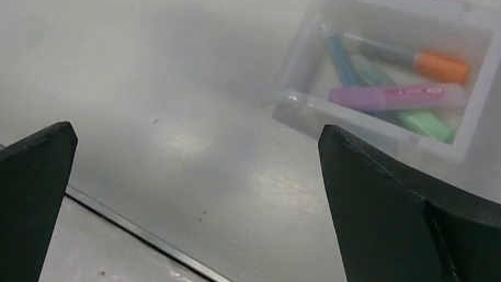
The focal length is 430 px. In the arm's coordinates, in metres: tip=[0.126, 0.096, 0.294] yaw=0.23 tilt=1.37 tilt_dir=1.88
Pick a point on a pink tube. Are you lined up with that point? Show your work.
Pink tube: pixel (419, 96)
Where the gripper would land if it went straight down: (322, 238)
Error right in the picture ≈ 0.100 m
Error up in the picture ≈ 0.111 m
Picture right, in the arm's axes = (cos(yaw), sin(yaw)) = (cos(0.23), sin(0.23)) = (0.974, 0.228)
Picture up, in the arm's axes = (-sin(yaw), cos(yaw)) = (-0.228, 0.974)
Move = error right × picture right + error up × picture up = 0.100 × (0.974, 0.228) + 0.111 × (-0.228, 0.974) = (0.072, 0.131) m
Target = tip + move = (0.126, 0.096) + (0.072, 0.131) = (0.198, 0.227) m
Distance to move = √(0.072² + 0.131²) = 0.149 m
Lined up (within 0.02 m)? 0.149 ≥ 0.02, so no
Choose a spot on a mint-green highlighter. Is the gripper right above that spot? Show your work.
Mint-green highlighter: pixel (422, 121)
Where the gripper would land if it went straight down: (322, 238)
Error right in the picture ≈ 0.099 m
Error up in the picture ≈ 0.090 m
Picture right, in the arm's axes = (cos(yaw), sin(yaw)) = (cos(0.23), sin(0.23)) = (0.974, 0.228)
Picture up, in the arm's axes = (-sin(yaw), cos(yaw)) = (-0.228, 0.974)
Move = error right × picture right + error up × picture up = 0.099 × (0.974, 0.228) + 0.090 × (-0.228, 0.974) = (0.076, 0.110) m
Target = tip + move = (0.126, 0.096) + (0.076, 0.110) = (0.202, 0.206) m
Distance to move = √(0.076² + 0.110²) = 0.134 m
Lined up (within 0.02 m)? 0.134 ≥ 0.02, so no
